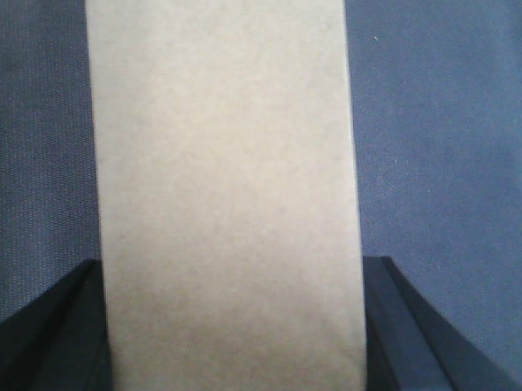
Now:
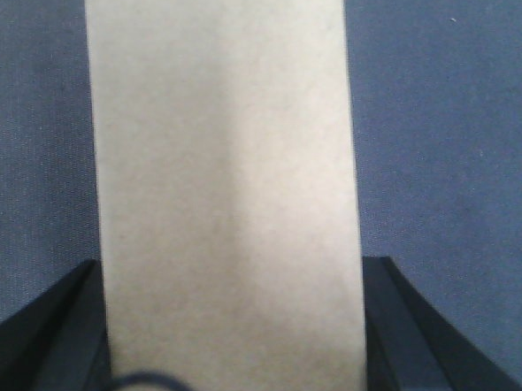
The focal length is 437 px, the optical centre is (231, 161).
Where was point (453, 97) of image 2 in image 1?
[376, 104]
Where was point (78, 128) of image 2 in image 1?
[1, 108]
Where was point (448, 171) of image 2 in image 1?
[371, 171]
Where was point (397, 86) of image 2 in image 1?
hidden
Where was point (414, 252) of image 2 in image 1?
hidden
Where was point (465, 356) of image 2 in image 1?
on the gripper
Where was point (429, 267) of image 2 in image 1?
hidden
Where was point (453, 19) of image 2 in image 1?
[378, 31]
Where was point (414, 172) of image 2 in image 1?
hidden
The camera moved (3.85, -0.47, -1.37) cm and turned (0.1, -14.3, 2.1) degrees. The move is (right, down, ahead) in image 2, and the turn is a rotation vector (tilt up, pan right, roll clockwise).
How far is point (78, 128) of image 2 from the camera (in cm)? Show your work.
In image 1: (1, 108)
Lens distortion: small
Corrected for the turn = (1, 108) rotated by (-0.1, 14.3, -2.1) degrees = (125, 119)
Parallax in x = 125 - 78 = 47 px
Pixels from centre = 125 - 231 = -106 px
Depth = (focal length * move right - pixels from centre * move ahead) / parallax = (437 * 3.85 - (-106) * (-1.37)) / 47 = (1682.45 - 145.22) / 47 = 1537.23 / 47 = 32.7 cm
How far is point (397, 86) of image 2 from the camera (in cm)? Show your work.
In image 1: hidden, so can't triangulate
Estimated depth ≈ 35.6 cm
